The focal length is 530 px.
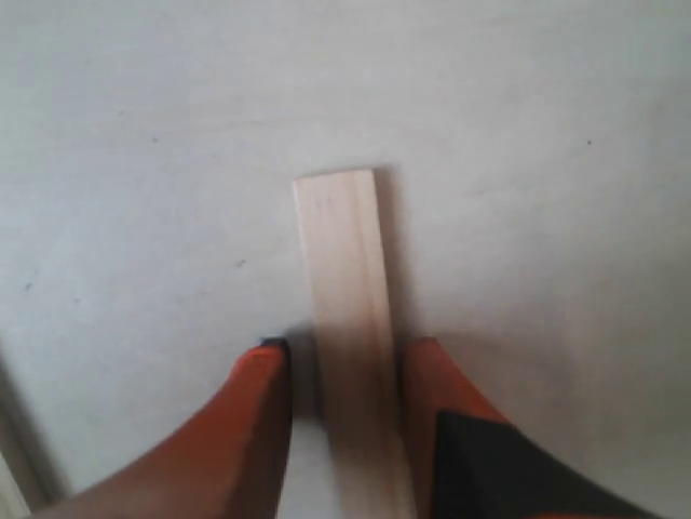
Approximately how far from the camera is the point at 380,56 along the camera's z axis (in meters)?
0.114

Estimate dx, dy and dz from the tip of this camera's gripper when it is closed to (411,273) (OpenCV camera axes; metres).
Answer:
(0.014, -0.023, 0.000)

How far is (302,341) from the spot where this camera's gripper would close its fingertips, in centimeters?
1.4

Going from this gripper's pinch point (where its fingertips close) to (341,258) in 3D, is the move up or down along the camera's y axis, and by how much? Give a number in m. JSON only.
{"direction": "up", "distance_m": 0.027}

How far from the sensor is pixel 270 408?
0.092 metres

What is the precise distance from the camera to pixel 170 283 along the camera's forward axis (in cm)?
11.8

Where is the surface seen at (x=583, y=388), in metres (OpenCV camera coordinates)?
(0.056, 0.036, 0.125)

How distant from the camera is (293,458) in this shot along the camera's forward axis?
122 mm

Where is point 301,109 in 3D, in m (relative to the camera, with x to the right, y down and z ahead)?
(-0.009, -0.027, 0.114)

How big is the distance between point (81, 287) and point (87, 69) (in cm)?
4.6

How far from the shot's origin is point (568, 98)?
117 millimetres

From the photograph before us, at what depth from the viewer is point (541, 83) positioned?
11.6 centimetres

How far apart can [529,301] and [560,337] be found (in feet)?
0.038

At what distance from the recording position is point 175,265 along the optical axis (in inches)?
4.61

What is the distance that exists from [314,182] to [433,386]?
49 mm

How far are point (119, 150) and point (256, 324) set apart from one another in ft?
0.156

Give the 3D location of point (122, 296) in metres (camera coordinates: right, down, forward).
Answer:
(-0.049, 0.013, 0.117)

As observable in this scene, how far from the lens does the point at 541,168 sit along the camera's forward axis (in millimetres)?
118

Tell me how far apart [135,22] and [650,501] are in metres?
0.161

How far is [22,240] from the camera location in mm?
115

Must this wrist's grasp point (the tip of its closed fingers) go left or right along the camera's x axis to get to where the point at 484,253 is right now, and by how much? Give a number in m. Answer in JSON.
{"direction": "right", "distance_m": 0.030}

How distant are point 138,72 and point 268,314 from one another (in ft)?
0.190
